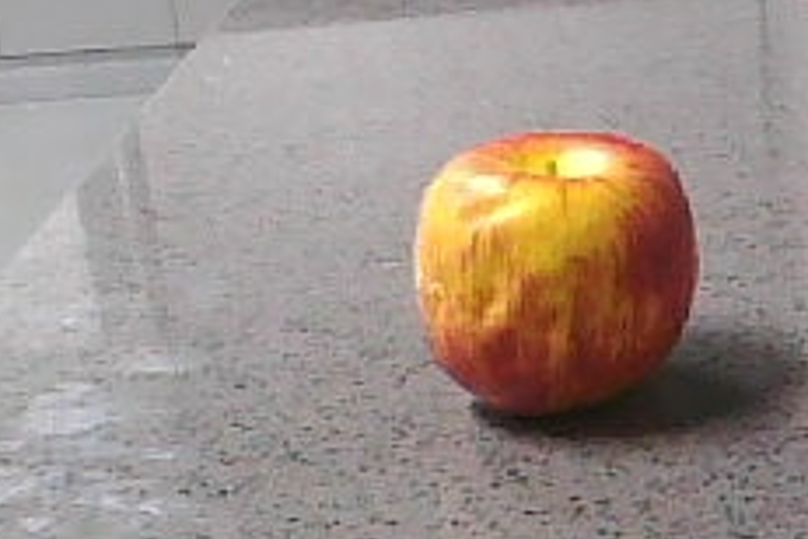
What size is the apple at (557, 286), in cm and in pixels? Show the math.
True size ~ 7.2 cm
Edges: (557, 134), (557, 411)
Size in pixels = 411 - 134 = 277 px
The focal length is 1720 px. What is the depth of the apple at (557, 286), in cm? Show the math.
Depth = focal length * true size / size in pixels = 1720 * 7.2 / 277 = 44.7 cm
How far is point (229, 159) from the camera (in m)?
0.67
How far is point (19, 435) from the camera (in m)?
0.45
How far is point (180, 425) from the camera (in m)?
0.45
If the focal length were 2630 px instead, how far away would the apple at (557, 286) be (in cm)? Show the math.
Depth = focal length * true size / size in pixels = 2630 * 7.2 / 277 = 68.4 cm
